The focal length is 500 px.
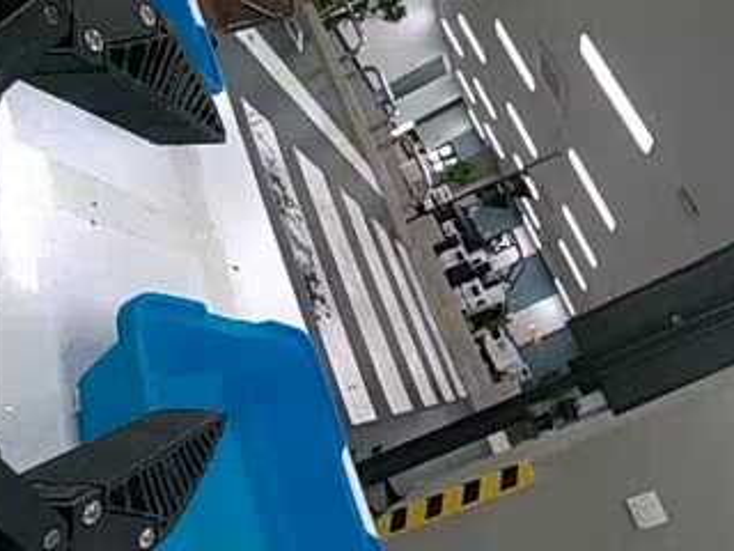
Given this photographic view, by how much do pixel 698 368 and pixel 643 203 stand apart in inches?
157.73

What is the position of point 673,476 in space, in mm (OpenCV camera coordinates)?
(1281, 843, 1984)

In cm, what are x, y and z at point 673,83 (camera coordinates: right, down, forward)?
(221.3, -138.8, 341.4)

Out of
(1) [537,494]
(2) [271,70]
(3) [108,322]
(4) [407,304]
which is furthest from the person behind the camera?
(4) [407,304]

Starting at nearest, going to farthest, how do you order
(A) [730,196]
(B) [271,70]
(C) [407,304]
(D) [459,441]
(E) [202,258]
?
(E) [202,258] < (D) [459,441] < (A) [730,196] < (B) [271,70] < (C) [407,304]

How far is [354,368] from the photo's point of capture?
3.060m

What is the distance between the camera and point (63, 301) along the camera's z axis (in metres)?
0.359

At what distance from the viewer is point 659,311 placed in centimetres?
152.5

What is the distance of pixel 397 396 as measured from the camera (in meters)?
3.649

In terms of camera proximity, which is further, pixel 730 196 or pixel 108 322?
pixel 730 196

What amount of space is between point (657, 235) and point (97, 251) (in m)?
5.556

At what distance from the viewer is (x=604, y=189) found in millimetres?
5935

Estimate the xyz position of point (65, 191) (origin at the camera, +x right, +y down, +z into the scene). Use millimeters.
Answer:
(-236, -66, 407)

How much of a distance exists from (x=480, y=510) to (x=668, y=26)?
10.684 feet

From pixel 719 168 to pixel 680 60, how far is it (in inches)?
31.12

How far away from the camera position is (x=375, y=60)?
25.300 ft

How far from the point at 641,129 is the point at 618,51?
0.689 metres

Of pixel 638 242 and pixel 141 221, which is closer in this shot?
pixel 141 221

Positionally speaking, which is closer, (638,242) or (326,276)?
(326,276)

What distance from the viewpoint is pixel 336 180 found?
4.919m

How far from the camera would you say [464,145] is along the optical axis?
8.104 metres

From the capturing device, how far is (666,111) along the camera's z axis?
12.046ft

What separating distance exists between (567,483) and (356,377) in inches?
52.55
